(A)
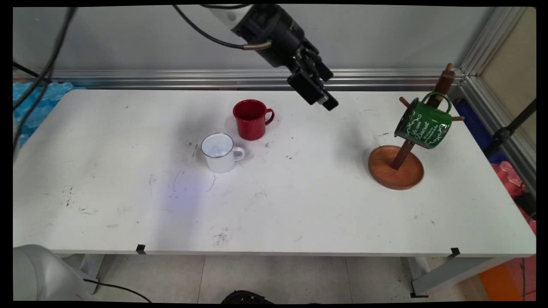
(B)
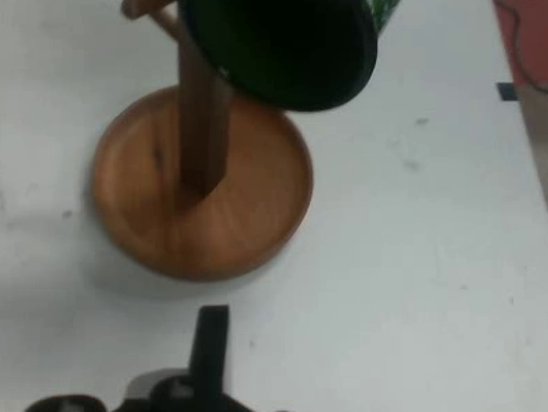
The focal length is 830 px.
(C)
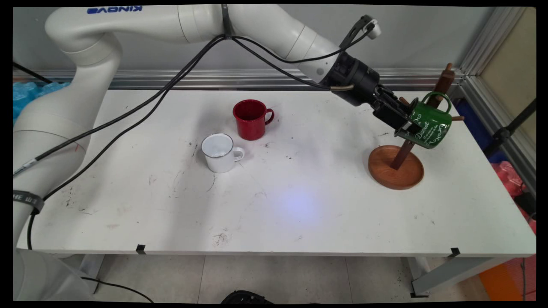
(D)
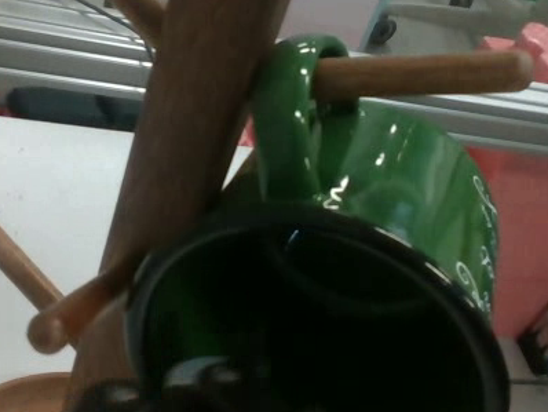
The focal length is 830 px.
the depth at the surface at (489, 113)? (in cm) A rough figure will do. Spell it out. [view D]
Ninety-three centimetres
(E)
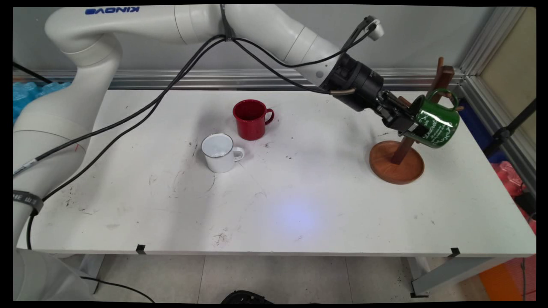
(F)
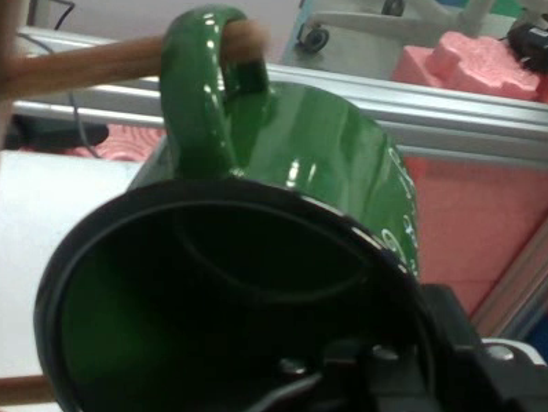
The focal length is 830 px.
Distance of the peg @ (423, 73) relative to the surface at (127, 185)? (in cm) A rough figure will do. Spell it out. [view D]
Nine centimetres
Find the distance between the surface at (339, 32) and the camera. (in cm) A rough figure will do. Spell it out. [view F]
Two hundred twenty-two centimetres
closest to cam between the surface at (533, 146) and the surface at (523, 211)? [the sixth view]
The surface at (533, 146)
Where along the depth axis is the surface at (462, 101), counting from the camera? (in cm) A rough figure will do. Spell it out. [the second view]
Sixty-four centimetres
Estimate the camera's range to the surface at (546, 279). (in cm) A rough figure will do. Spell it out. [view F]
One hundred twenty-seven centimetres
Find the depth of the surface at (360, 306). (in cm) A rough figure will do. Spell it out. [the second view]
Fifty-five centimetres
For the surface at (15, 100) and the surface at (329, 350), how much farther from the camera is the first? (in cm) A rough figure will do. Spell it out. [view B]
Eight centimetres
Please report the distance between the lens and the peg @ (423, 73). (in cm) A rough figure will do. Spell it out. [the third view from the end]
Eighteen centimetres
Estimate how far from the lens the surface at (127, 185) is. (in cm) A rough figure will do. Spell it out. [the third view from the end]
Twenty-two centimetres
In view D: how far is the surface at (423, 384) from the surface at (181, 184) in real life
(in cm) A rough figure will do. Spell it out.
Nine centimetres
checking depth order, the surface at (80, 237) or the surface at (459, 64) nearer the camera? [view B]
The surface at (80, 237)
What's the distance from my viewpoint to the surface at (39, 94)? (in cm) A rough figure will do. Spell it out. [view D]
Ninety centimetres
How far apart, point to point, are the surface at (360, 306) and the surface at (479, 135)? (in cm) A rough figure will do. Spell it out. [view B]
Seventeen centimetres
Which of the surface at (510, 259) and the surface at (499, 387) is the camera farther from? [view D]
The surface at (510, 259)
